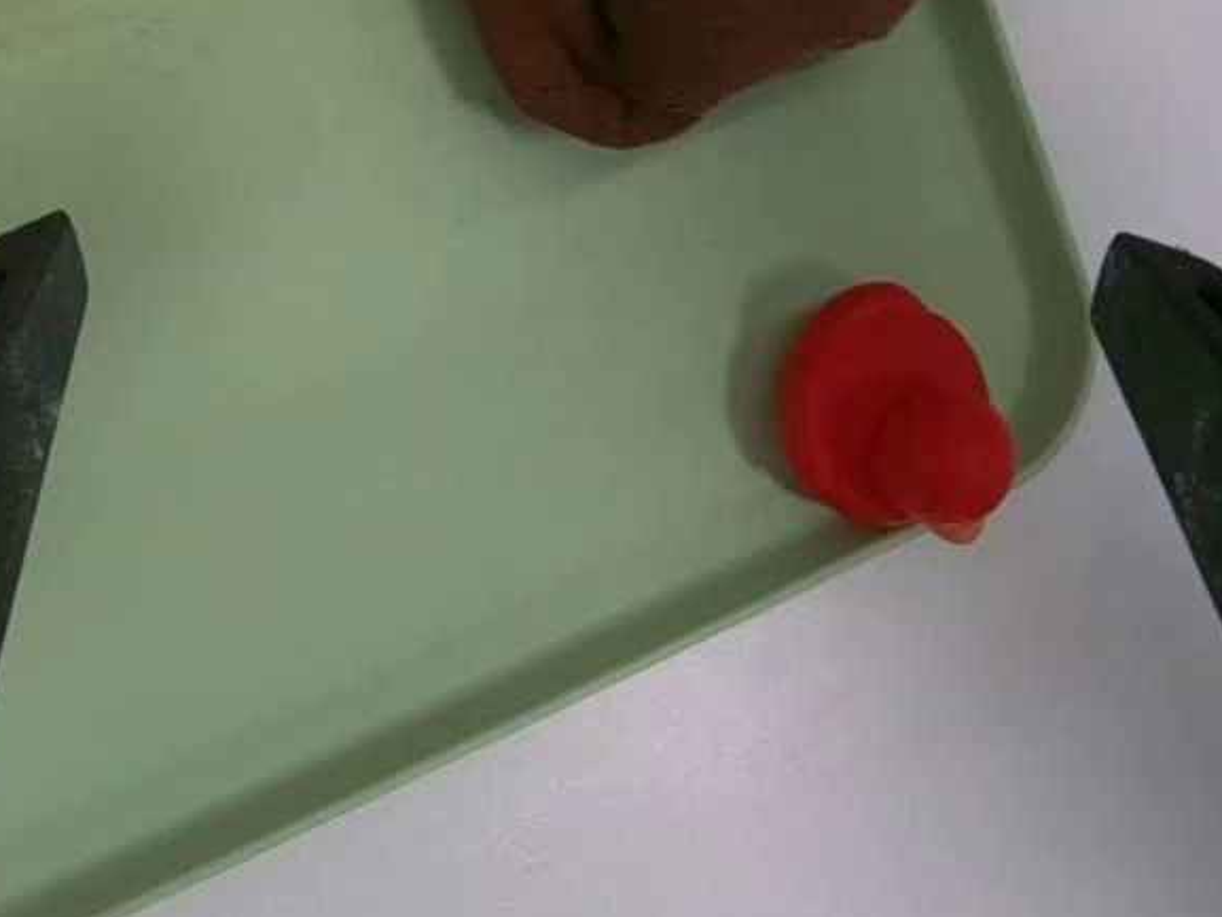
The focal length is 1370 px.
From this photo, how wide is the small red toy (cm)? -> About 4.9 centimetres across.
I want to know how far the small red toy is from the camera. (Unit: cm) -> Roughly 26.5 centimetres.
